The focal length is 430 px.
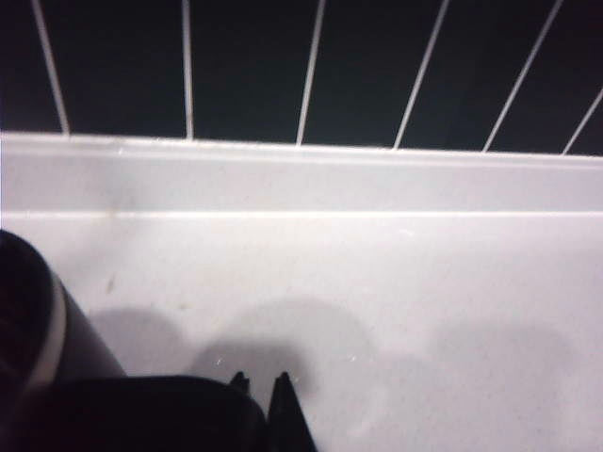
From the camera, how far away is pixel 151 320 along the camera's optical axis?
25.5cm

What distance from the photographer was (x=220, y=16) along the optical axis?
0.245 metres

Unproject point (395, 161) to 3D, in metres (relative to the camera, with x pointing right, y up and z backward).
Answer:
(0.067, 0.048, -0.325)

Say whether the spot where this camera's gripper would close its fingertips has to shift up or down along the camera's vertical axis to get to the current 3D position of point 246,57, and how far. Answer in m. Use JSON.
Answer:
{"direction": "up", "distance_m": 0.140}

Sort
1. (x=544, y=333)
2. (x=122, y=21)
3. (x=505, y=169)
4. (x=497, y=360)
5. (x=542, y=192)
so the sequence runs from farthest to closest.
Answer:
(x=542, y=192) → (x=505, y=169) → (x=544, y=333) → (x=497, y=360) → (x=122, y=21)

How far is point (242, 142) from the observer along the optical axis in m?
0.306

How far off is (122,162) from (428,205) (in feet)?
0.781

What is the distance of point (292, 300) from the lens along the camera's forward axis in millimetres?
282

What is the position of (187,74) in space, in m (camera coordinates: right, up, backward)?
(-0.073, 0.093, -0.265)

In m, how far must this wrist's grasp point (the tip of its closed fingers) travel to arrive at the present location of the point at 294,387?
0.152

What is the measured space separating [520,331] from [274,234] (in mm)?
184

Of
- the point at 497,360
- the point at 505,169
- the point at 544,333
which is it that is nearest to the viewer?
the point at 497,360

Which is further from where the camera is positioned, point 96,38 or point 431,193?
point 431,193

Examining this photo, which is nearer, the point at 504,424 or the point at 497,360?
the point at 504,424

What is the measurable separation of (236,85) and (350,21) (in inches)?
3.17

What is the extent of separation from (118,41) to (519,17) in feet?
0.813

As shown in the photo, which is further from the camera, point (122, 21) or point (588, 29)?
point (588, 29)

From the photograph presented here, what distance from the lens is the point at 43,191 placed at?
28.9 cm

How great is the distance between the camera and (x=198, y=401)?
0.080m

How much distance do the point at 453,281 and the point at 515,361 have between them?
0.067 metres

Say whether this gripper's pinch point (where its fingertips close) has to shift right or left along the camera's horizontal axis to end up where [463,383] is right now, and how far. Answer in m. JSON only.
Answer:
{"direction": "right", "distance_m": 0.102}

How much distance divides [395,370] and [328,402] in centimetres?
4.7

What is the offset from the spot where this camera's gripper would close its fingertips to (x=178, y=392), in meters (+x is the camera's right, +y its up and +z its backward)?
(-0.015, 0.005, 0.014)

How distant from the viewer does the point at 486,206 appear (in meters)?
0.375

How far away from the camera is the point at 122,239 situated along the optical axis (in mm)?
297

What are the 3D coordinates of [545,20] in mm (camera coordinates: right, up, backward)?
(156, 134, -280)

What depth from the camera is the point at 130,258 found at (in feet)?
0.939
